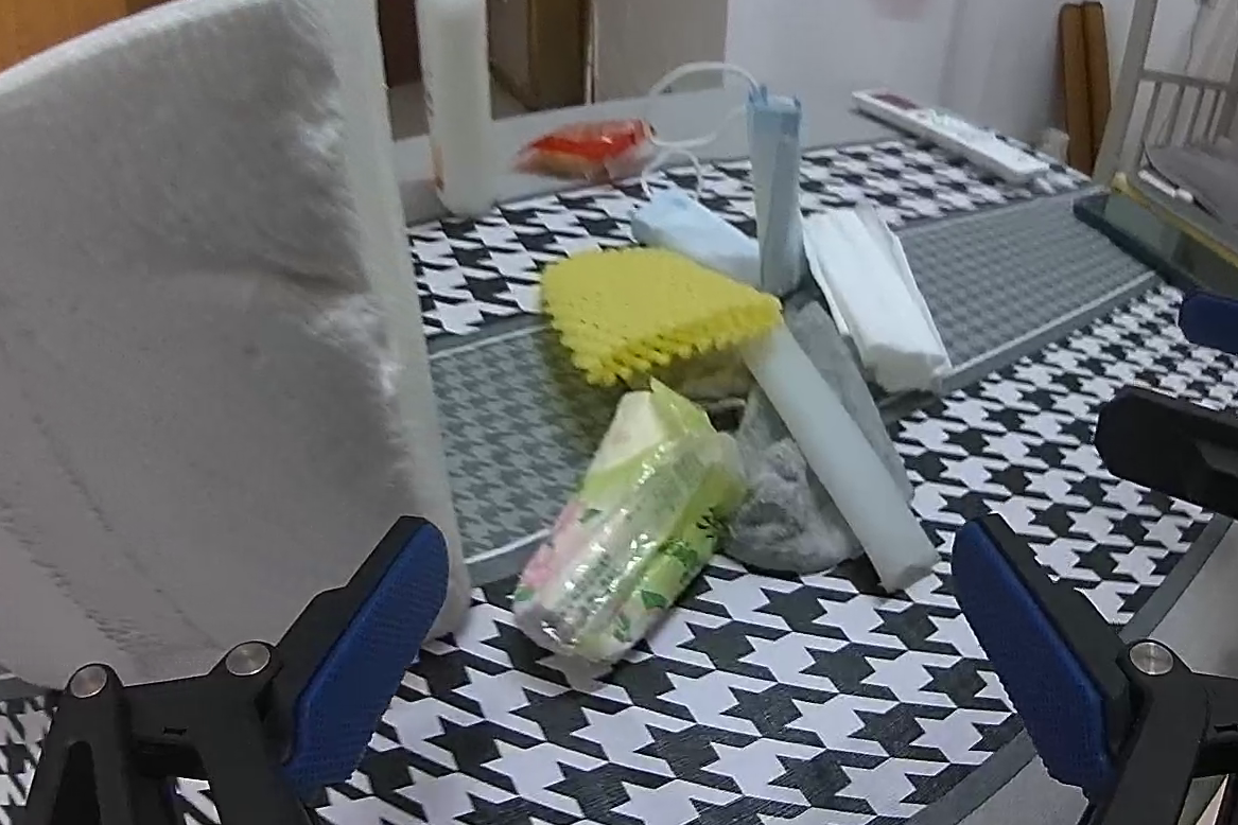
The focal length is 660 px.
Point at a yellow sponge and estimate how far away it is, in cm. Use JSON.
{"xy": [650, 314], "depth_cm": 23.3}
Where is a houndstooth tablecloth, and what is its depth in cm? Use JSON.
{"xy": [693, 762], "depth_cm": 13.6}
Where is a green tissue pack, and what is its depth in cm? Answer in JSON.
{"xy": [635, 531], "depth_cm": 15.9}
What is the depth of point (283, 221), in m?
0.085
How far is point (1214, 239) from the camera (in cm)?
110.6
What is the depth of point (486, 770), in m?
0.129
